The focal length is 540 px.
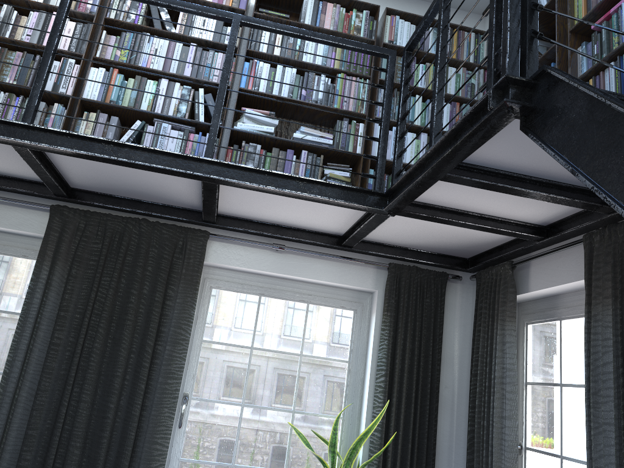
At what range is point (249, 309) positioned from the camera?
3.48 meters

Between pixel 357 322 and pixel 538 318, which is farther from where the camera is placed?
pixel 357 322

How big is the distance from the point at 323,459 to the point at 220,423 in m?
0.66

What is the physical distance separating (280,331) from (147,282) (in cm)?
90

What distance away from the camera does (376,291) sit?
11.7 ft

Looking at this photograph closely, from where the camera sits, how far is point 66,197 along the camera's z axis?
3.24 metres

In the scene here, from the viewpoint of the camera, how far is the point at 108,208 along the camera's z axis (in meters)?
3.31

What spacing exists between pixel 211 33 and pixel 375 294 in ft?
6.63

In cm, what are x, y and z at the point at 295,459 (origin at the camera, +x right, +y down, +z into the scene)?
(-10, 150, 329)

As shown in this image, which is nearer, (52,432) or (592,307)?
(592,307)

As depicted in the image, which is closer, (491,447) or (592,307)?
(592,307)

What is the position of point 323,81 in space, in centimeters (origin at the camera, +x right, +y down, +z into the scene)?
(8, -87, 357)

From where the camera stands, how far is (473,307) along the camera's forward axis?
11.8 ft

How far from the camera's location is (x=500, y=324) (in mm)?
2991

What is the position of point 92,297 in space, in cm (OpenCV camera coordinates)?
(-125, 49, 307)

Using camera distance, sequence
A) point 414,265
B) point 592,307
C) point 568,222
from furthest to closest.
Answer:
point 414,265, point 568,222, point 592,307

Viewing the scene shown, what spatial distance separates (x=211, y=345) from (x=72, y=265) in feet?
3.12

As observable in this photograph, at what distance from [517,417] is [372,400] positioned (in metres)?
0.87

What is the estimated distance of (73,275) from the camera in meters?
3.08

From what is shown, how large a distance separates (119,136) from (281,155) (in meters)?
1.01

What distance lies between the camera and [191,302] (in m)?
3.20

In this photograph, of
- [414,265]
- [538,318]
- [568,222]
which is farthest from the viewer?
[414,265]

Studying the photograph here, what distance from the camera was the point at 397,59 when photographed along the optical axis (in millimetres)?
3729
